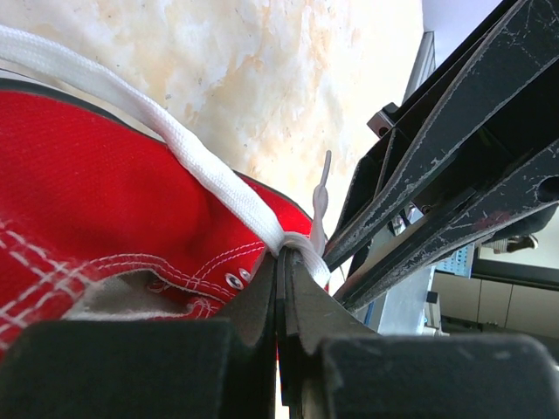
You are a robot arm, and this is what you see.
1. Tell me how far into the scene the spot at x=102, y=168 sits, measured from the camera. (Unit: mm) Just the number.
117
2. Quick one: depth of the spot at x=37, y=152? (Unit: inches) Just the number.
4.0
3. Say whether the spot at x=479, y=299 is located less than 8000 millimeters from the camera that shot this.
Yes
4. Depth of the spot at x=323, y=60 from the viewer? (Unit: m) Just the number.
0.292
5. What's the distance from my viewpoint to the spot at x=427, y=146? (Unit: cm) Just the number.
12.6
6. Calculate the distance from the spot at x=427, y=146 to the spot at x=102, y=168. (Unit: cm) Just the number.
10.5
